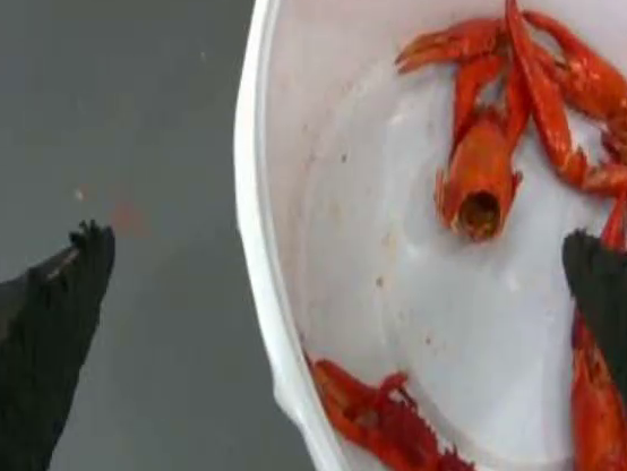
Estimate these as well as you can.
- In this picture, how far from the camera is the spot at column 380, row 245, in m? Just the number.
= 0.225
- camera to the spot at column 409, row 417 distance pls
(Unit: m) Just the number.
= 0.201
- Say how far the spot at column 203, row 311 is from the spot at column 409, row 417. (Unit: m) Just the number.
= 0.082
- What distance separates the spot at column 203, row 311 from the camera, in m? Just the number.
= 0.207
